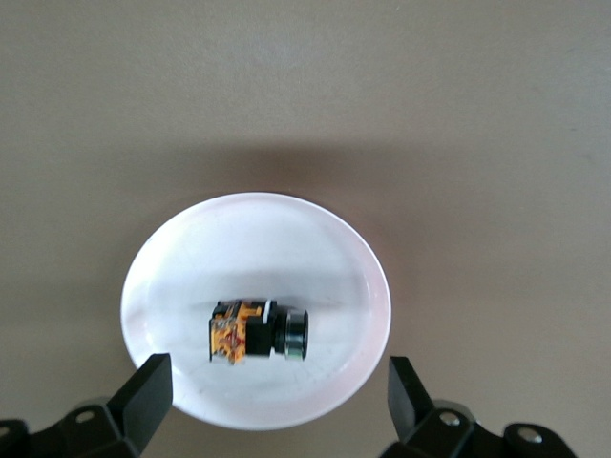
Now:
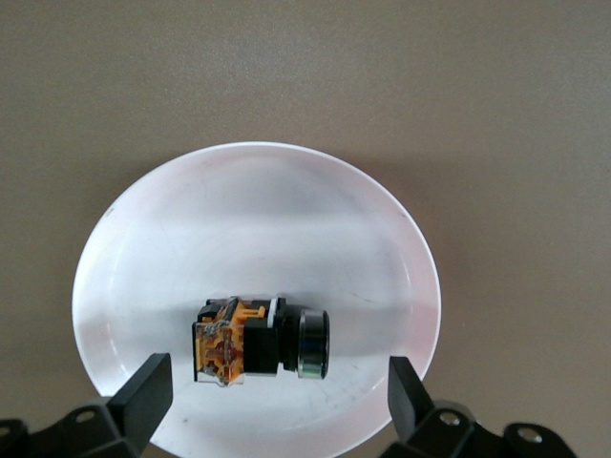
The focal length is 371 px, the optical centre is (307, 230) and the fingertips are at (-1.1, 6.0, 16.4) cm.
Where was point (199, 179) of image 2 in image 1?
[213, 215]
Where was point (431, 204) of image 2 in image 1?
[386, 233]
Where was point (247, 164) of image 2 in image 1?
[250, 204]
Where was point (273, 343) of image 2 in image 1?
[267, 335]
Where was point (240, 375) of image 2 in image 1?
[242, 357]
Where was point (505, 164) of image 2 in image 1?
[443, 203]
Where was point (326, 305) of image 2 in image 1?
[306, 305]
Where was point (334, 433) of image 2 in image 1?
[313, 401]
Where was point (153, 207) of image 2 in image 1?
[178, 235]
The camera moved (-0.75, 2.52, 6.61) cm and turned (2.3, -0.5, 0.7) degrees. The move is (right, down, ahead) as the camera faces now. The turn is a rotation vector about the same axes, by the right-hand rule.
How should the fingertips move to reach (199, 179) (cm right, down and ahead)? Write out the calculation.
Same point in image 1: (213, 215)
Lens distortion: small
With the camera's turn undone = (213, 215) rotated by (-2.3, 0.5, -0.7) degrees = (216, 231)
Parallax in y = 231 − 179 = 52 px
Pixels from centre = 231 − 230 = 1 px
Depth = (focal length × move down − pixels from centre × move ahead) / parallax = (371 × 2.52 − 1 × 6.61) / 52 = (934.92 − 6.61) / 52 = 928.31 / 52 = 17.9 cm
Right of the camera = (x − centre x) × depth / focal length = (199 − 307) × 17.9 / 371 = -5.2 cm
Down from the camera = (y − centre y) × depth / focal length = (179 − 230) × 17.9 / 371 = -2.5 cm
From the fingertips = (right, down, depth) − fingertips = (-5.2, -2.5, 17.9) − (-1.1, 6.0, 16.4) = (-4.1, -8.5, 1.5) cm
Between the fingers? no
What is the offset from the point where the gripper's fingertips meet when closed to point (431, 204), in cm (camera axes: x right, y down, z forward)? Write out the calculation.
Same point in image 1: (386, 233)
Lens distortion: small
With the camera's turn undone = (386, 233) rotated by (-2.3, 0.5, -0.7) degrees = (390, 247)
Parallax in y = 247 − 204 = 43 px
Pixels from centre = 247 − 230 = 17 px
Depth = (focal length × move down − pixels from centre × move ahead) / parallax = (371 × 2.52 − 17 × 6.61) / 43 = (934.92 − 112.37) / 43 = 822.55 / 43 = 19.1 cm
Right of the camera = (x − centre x) × depth / focal length = (431 − 307) × 19.1 / 371 = 6.4 cm
Down from the camera = (y − centre y) × depth / focal length = (204 − 230) × 19.1 / 371 = -1.3 cm
From the fingertips = (right, down, depth) − fingertips = (6.4, -1.3, 19.1) − (-1.1, 6.0, 16.4) = (7.5, -7.3, 2.7) cm
Between the fingers? no
